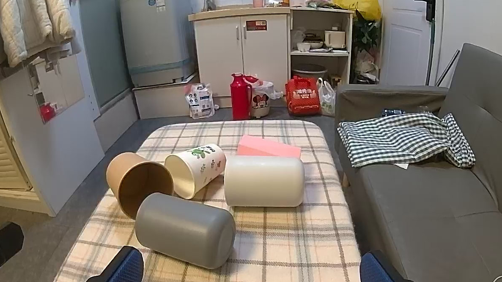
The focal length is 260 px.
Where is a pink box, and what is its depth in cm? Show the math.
Pixel: (251, 145)
Edges: (239, 145), (300, 148)
Size in pixels = √((300 − 239)² + (148 − 145)²) = 61 px
Physical size ≈ 9.4 cm
Depth = focal length × physical size ÷ size in pixels = 260 × 9.4 ÷ 61 = 40.1 cm
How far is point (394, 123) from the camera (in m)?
0.902
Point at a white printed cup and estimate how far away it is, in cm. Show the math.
Pixel: (193, 168)
Edges: (191, 149), (204, 186)
Size in pixels = √((204 − 191)² + (186 − 149)²) = 39 px
Physical size ≈ 5.7 cm
Depth = focal length × physical size ÷ size in pixels = 260 × 5.7 ÷ 39 = 38.0 cm
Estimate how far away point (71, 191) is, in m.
1.230
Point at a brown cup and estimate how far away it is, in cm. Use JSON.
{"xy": [146, 181], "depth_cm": 40.4}
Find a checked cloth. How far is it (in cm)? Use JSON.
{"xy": [404, 137], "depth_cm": 82.7}
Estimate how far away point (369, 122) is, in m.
0.956
